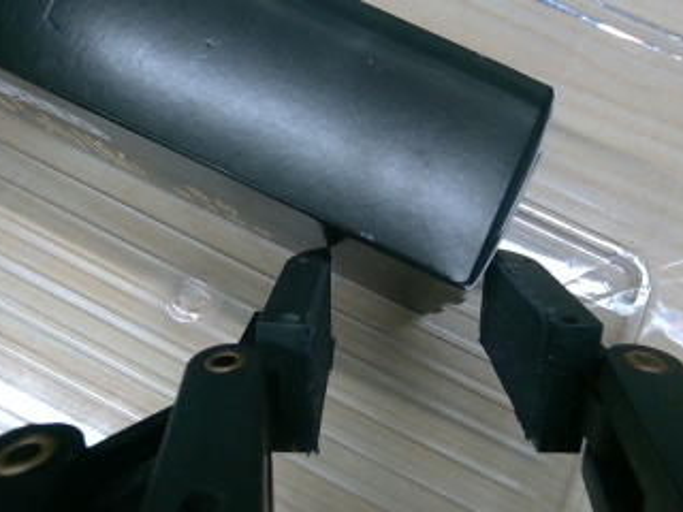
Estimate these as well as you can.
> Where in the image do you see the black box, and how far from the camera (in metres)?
(269, 118), 0.083 metres
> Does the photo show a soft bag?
no
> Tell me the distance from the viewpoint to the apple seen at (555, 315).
apple not found
